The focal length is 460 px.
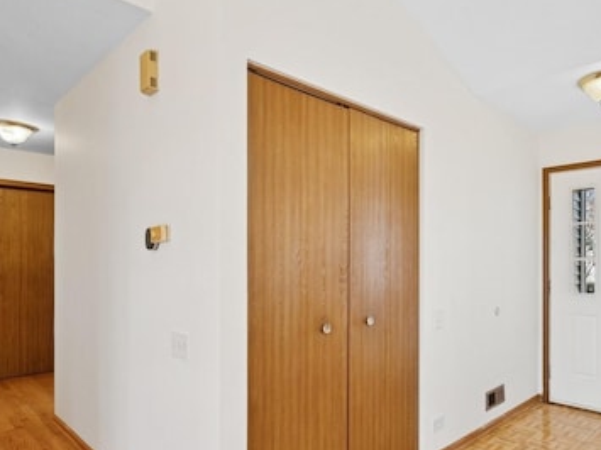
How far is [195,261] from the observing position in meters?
1.93

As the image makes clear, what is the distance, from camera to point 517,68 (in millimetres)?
2850

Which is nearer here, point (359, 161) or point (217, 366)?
point (217, 366)

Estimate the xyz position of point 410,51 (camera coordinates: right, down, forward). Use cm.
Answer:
(65, -99, 269)

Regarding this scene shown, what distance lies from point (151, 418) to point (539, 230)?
3367 millimetres

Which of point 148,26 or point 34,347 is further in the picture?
point 34,347

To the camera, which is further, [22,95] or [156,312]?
[22,95]

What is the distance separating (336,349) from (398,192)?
0.97 metres

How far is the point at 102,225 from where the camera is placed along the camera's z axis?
2840mm

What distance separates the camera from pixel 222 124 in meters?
1.83

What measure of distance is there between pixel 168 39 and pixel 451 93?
1.75 m

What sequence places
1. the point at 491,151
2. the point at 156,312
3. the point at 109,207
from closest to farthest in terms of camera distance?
the point at 156,312 → the point at 109,207 → the point at 491,151

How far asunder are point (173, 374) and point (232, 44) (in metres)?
1.40

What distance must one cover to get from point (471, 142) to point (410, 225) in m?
0.93

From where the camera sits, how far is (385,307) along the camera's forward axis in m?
2.48

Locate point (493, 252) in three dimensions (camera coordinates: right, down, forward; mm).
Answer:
(1466, 217, 3321)

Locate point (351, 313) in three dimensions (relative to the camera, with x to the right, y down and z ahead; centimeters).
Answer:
(27, 46, 231)

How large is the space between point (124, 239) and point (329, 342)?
4.03ft

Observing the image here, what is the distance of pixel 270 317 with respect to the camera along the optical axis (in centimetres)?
198

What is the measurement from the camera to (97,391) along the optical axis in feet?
9.27

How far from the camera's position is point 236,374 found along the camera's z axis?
1809 mm

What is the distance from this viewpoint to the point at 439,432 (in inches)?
107

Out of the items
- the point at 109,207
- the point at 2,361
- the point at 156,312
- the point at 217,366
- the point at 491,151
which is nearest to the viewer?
the point at 217,366
